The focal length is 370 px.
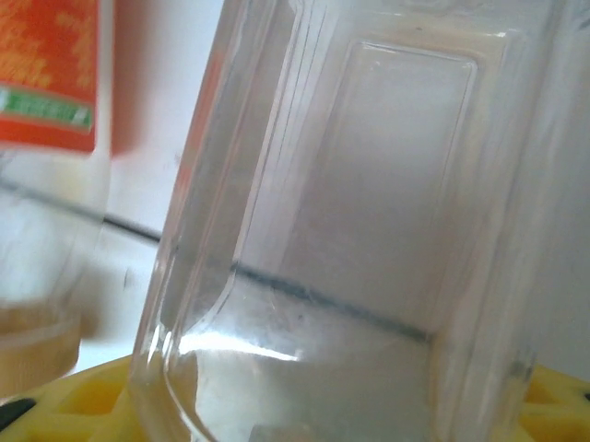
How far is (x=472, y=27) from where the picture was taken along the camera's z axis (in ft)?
0.32

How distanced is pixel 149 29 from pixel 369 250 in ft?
0.36

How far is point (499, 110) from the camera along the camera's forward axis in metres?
0.09

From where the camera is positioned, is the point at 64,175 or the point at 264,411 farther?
the point at 64,175

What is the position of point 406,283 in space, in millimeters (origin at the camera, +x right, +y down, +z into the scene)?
(31, 16, 101)

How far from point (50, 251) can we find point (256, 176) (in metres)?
0.10

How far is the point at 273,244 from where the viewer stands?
0.11 meters

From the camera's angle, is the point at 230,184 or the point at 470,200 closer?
the point at 470,200

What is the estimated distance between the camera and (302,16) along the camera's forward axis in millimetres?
112

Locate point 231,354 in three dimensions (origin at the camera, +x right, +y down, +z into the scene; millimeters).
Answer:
(-14, 30, 83)

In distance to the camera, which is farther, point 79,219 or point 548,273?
point 79,219

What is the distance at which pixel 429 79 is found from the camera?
100mm

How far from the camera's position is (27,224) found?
0.15 metres

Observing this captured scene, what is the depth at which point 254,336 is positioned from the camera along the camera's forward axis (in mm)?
116

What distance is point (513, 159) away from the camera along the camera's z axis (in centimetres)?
9.3

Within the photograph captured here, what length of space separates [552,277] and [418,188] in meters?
0.04

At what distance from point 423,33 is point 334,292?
0.08 meters

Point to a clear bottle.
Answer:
(350, 231)
